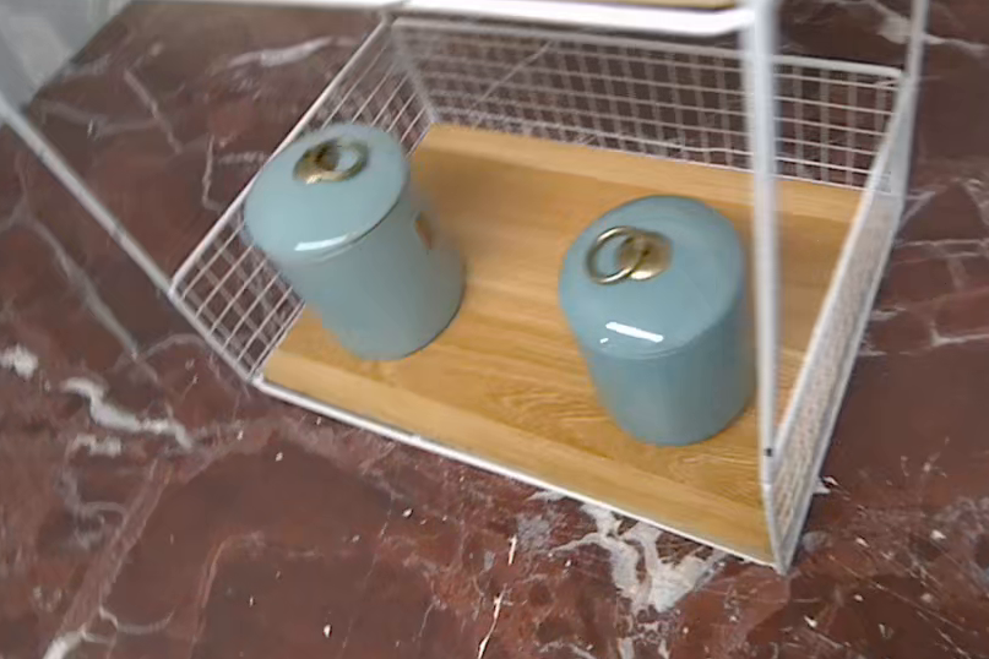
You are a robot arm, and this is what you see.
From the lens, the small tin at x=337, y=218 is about 37.2 centimetres away.
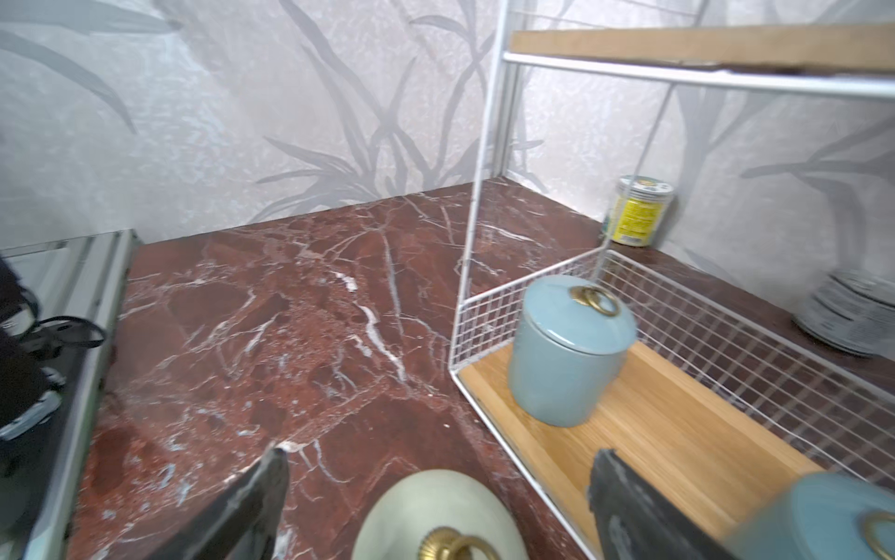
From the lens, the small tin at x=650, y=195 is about 47.6 centimetres away.
